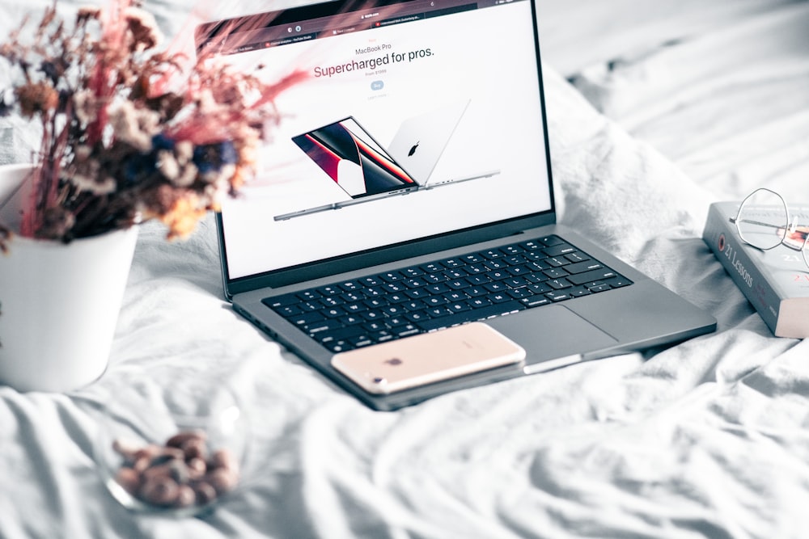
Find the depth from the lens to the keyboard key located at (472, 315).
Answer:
110.2 centimeters
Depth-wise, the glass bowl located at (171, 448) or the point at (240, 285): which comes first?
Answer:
the glass bowl located at (171, 448)
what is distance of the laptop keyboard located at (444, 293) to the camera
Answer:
113.5 centimeters
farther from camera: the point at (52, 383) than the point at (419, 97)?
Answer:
no
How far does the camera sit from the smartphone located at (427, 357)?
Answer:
102.9 centimeters
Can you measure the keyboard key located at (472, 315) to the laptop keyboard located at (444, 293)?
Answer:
4.1 centimeters
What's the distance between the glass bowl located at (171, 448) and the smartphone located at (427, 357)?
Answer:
20.1 centimeters
